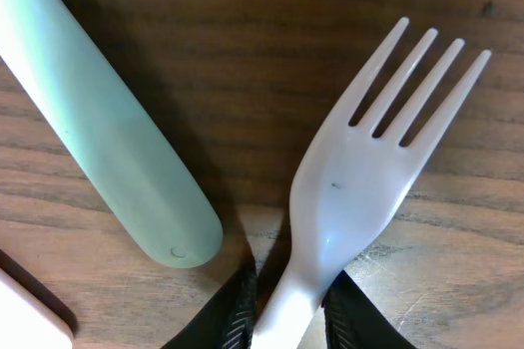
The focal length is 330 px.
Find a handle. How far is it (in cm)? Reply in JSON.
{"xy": [109, 134], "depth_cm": 6.9}
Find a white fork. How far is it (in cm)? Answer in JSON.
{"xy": [357, 173], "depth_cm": 7.6}
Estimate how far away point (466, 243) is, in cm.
9.0
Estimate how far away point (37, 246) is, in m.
0.090
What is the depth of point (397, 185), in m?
0.078
